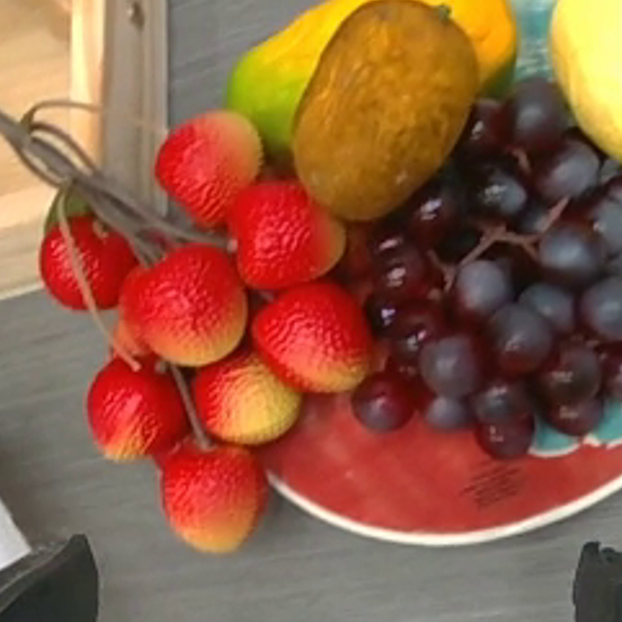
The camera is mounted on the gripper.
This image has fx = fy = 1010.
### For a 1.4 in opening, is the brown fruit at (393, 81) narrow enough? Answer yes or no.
no

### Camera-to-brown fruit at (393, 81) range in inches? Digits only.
11.4

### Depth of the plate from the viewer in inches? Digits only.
13.7

